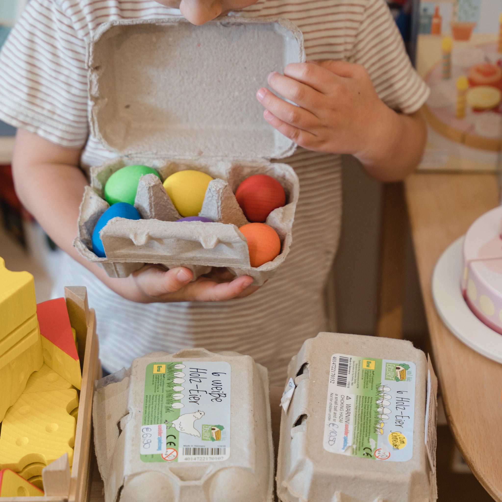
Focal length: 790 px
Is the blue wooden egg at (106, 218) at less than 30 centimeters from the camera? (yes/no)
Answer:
No.
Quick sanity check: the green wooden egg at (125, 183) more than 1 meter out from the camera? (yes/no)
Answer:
No.
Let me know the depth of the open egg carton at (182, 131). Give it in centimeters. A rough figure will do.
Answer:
I'd estimate 62 centimeters.
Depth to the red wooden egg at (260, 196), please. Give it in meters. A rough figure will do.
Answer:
The red wooden egg at (260, 196) sits about 0.56 meters away.
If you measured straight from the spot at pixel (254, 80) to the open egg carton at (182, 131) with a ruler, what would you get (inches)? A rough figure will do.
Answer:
~3 inches
